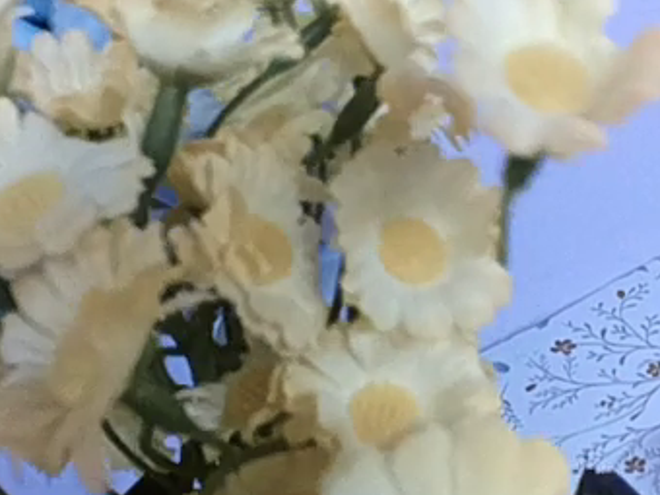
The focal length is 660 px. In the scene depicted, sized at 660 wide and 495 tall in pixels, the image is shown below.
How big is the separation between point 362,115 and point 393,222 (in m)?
0.014

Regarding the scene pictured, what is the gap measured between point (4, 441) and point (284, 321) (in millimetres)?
37

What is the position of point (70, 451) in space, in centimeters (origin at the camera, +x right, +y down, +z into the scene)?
(-2.9, 2.4, 7.0)

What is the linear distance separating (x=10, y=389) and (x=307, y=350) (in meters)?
0.035

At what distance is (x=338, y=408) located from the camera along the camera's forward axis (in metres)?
0.069

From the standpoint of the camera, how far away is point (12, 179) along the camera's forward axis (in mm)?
69

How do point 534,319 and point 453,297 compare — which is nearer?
point 453,297

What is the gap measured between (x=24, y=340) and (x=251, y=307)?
0.027 metres

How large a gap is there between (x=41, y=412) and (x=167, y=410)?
15 millimetres

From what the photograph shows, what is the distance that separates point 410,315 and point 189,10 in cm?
4.3

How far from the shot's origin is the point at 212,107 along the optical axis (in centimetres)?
8.2

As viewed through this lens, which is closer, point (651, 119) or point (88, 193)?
point (88, 193)

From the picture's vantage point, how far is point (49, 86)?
0.072 meters

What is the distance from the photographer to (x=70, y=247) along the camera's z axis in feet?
0.226

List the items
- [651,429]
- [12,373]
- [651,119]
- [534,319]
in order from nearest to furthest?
[12,373], [651,429], [651,119], [534,319]

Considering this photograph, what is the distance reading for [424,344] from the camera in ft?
0.235

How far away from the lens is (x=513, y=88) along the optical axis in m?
0.068

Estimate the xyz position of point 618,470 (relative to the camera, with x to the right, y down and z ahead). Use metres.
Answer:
(0.179, 0.146, 0.378)

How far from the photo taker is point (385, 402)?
70mm

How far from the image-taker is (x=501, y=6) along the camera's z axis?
71 millimetres

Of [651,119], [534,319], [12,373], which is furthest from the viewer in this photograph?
[534,319]

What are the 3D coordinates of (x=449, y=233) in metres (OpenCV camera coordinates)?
(0.014, -0.001, 0.075)

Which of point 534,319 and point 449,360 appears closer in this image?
point 449,360
